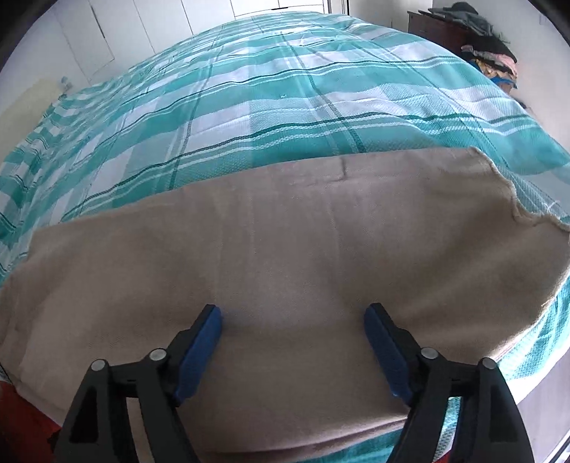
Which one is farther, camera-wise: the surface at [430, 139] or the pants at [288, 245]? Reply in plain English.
Between the surface at [430, 139] and the pants at [288, 245], the one lying at greater depth is the surface at [430, 139].
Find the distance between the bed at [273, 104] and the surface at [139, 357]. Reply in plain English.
Between the bed at [273, 104] and the surface at [139, 357], the distance is 11.1 inches.
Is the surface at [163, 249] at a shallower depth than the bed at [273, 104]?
yes
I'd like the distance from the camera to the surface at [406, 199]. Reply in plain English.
The photo places the surface at [406, 199] at a depth of 5.2 inches.
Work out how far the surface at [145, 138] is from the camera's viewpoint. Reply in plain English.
Measured from the camera, the surface at [145, 138] is 10.8 inches away.
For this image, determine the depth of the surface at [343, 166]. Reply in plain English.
From where the picture was taken, the surface at [343, 166] is about 6.1 inches away.
